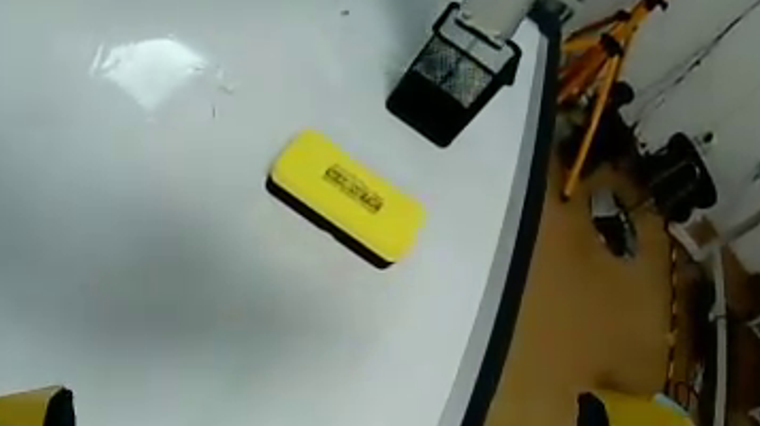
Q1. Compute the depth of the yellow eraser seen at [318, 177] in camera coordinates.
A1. It's 309 mm away.

